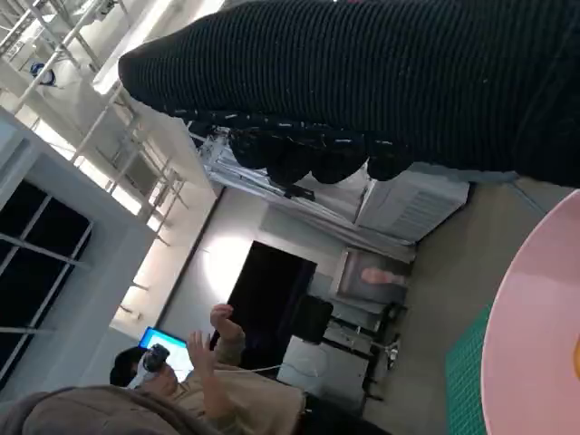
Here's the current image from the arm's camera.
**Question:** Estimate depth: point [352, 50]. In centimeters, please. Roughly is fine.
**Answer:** Around 7 cm.

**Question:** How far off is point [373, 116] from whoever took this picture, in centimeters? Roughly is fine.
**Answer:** Point [373, 116] sits about 7 cm away.

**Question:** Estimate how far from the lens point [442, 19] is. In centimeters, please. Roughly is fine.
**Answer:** Estimated at 7 cm.

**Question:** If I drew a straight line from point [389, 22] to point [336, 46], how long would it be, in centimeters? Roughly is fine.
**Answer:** Straight line: 1 cm.

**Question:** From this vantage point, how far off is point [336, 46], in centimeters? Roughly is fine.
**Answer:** Close to 7 cm.

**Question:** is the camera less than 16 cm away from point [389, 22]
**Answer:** Yes

